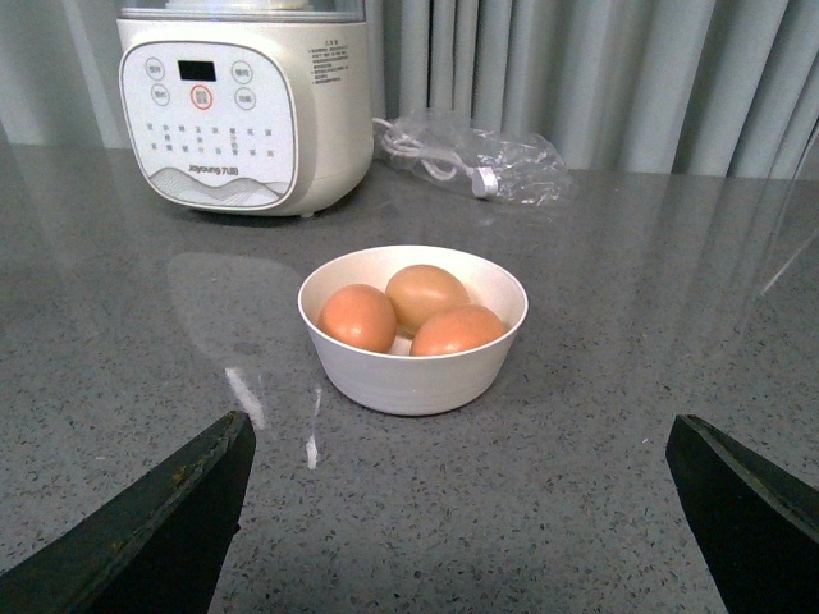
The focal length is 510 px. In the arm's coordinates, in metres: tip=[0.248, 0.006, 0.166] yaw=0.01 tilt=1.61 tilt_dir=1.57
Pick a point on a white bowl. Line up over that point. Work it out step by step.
White bowl: pixel (397, 383)
Going straight down, the gripper lands: below the picture
Error right in the picture ~ -0.015 m
Error up in the picture ~ 0.113 m
Picture right, in the arm's axes = (cos(yaw), sin(yaw)) = (cos(0.01), sin(0.01)) = (1.000, 0.010)
Picture up, in the arm's axes = (-sin(yaw), cos(yaw)) = (-0.010, 1.000)
Move = error right * picture right + error up * picture up = -0.015 * (1.000, 0.010) + 0.113 * (-0.010, 1.000) = (-0.016, 0.113) m
Target = tip + move = (0.248, 0.006) + (-0.016, 0.113) = (0.232, 0.119) m
Distance to move = sqrt((-0.016)**2 + 0.113**2) = 0.114 m
Already lined up (within 0.02 m)? 0.114 >= 0.02, so no
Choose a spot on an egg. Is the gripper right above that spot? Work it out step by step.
Egg: pixel (356, 316)
Going straight down, the gripper lands: below the picture
Error right in the picture ~ -0.036 m
Error up in the picture ~ 0.155 m
Picture right, in the arm's axes = (cos(yaw), sin(yaw)) = (cos(0.01), sin(0.01)) = (1.000, 0.010)
Picture up, in the arm's axes = (-sin(yaw), cos(yaw)) = (-0.010, 1.000)
Move = error right * picture right + error up * picture up = -0.036 * (1.000, 0.010) + 0.155 * (-0.010, 1.000) = (-0.038, 0.155) m
Target = tip + move = (0.248, 0.006) + (-0.038, 0.155) = (0.210, 0.161) m
Distance to move = sqrt((-0.038)**2 + 0.155**2) = 0.160 m
Lined up (within 0.02 m)? 0.160 >= 0.02, so no
